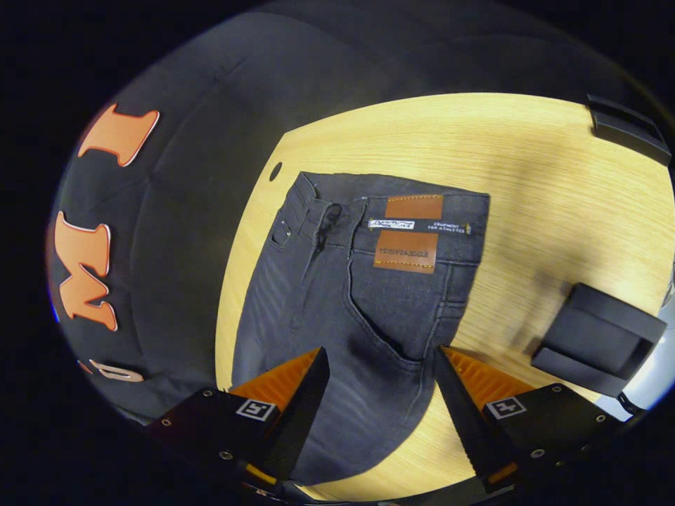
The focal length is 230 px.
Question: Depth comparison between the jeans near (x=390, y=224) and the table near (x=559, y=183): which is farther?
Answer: jeans

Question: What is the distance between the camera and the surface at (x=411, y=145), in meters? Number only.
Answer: 0.19

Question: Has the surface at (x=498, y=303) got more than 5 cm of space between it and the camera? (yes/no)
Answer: Yes.

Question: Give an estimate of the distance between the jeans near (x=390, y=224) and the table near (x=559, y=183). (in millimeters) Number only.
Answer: 137

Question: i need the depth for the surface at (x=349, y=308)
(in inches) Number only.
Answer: 8

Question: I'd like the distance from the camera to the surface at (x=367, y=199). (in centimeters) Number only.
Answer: 21

